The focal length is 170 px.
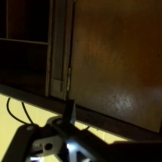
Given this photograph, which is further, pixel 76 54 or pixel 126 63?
pixel 76 54

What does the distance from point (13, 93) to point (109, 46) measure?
22.2cm

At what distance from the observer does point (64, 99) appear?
279 millimetres

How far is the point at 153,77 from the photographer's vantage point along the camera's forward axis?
193mm

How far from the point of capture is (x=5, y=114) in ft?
2.856

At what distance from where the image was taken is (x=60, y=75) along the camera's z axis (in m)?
0.278

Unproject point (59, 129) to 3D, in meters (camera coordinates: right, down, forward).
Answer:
(-0.013, 0.031, 0.106)

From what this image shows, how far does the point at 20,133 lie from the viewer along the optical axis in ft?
0.333

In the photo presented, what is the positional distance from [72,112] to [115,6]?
152mm

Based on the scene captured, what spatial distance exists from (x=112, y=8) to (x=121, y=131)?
6.39 inches

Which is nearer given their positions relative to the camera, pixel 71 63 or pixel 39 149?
pixel 39 149

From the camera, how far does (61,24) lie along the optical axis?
26.5cm

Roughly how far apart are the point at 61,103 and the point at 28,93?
81 millimetres

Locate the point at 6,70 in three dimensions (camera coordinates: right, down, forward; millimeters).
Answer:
(-225, -33, 510)

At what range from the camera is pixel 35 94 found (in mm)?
315

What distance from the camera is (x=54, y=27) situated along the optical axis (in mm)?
276

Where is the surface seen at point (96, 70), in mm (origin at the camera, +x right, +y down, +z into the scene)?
(23, -15, 239)

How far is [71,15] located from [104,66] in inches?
3.75

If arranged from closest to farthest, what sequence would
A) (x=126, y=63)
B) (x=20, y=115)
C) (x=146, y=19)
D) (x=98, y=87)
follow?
(x=146, y=19) < (x=126, y=63) < (x=98, y=87) < (x=20, y=115)

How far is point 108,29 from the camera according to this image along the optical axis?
0.724ft

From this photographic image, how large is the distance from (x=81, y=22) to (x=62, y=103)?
133mm

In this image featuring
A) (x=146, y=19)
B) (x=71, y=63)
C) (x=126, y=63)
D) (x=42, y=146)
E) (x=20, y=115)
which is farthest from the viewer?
(x=20, y=115)

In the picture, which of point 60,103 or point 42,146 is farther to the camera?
point 60,103
